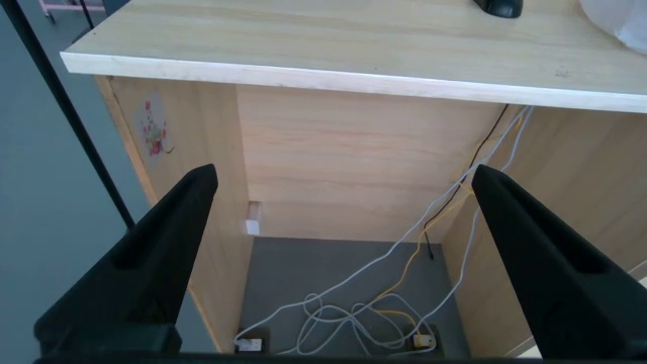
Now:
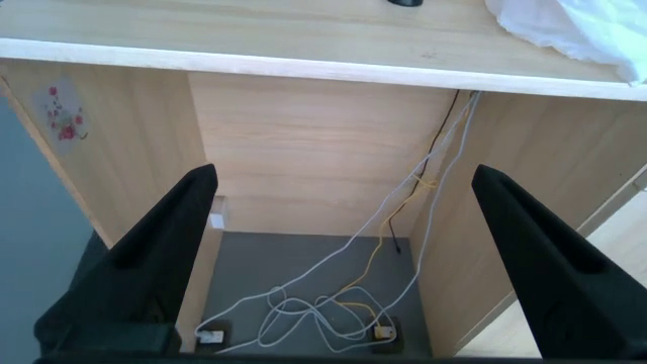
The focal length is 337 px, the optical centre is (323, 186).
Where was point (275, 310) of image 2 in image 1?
[312, 318]
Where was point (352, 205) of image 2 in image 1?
[388, 212]
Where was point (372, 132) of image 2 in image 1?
[417, 139]
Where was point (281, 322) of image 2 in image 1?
[319, 329]
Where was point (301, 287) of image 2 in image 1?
[339, 295]
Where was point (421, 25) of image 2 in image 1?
[530, 40]
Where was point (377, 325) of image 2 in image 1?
[417, 333]
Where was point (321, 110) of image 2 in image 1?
[368, 117]
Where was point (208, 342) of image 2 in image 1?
[247, 350]
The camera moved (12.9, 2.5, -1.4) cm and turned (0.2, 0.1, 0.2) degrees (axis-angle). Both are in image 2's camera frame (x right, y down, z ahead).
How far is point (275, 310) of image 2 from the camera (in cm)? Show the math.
Same point in image 1: (312, 318)
Lens distortion: small
With the camera's turn undone = (312, 318) rotated by (-0.2, -0.1, -0.2) degrees = (312, 319)
Shift in x = 312 - 275 = 37 px
Pixels from centre = 312 - 323 = -11 px
Depth = (focal length * move right - pixels from centre * move ahead) / shift = (337 * 12.9 - (-11) * (-1.4)) / 37 = (4347.3 - 15.4) / 37 = 4331.9 / 37 = 117.1 cm
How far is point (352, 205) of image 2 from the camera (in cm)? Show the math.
Same point in image 1: (388, 212)
Lens distortion: small
With the camera's turn undone = (388, 212) rotated by (-0.2, -0.1, -0.2) degrees = (388, 213)
Shift in x = 388 - 352 = 36 px
Pixels from centre = 388 - 323 = 65 px
Depth = (focal length * move right - pixels from centre * move ahead) / shift = (337 * 12.9 - 65 * (-1.4)) / 36 = (4347.3 - (-91)) / 36 = 4438.3 / 36 = 123.3 cm
